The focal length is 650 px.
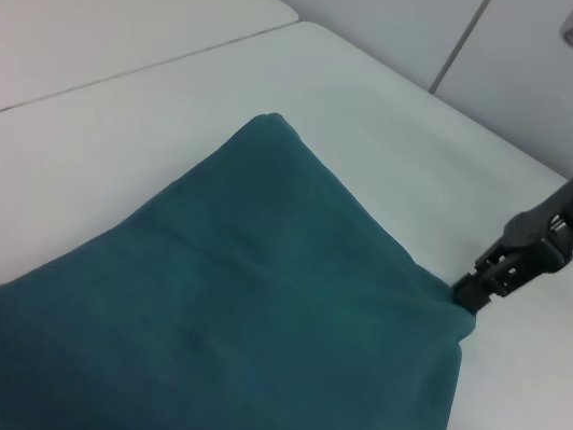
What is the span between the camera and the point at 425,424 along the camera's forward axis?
377 millimetres

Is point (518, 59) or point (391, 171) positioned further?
point (518, 59)

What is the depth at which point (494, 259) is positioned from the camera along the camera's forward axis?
1.511ft

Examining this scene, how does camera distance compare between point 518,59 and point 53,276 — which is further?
point 518,59

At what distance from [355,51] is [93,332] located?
561mm

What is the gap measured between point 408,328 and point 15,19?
1.294ft

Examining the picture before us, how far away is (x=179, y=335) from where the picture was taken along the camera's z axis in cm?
35.6

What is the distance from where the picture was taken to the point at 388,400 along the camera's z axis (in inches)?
14.86

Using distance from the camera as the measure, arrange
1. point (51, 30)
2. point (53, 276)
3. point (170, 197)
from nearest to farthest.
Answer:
point (53, 276), point (170, 197), point (51, 30)

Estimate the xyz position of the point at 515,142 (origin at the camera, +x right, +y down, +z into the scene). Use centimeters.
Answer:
(26.8, -8.5, 77.5)

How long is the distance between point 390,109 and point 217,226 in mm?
343

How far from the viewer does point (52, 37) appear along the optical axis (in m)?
0.541

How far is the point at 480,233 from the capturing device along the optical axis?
1.903 ft

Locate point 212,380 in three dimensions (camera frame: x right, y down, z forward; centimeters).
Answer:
(-3.8, 8.7, 34.2)

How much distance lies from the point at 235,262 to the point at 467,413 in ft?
0.554

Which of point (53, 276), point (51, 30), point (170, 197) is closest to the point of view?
point (53, 276)

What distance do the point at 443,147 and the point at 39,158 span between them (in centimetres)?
41.9

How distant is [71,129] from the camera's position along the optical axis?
1.501 ft

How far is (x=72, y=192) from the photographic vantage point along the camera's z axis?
0.410 meters

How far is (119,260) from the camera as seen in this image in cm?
37.9

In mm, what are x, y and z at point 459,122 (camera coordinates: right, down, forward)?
(198, -106, 756)

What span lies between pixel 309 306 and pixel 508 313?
181 mm

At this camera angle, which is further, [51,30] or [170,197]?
[51,30]
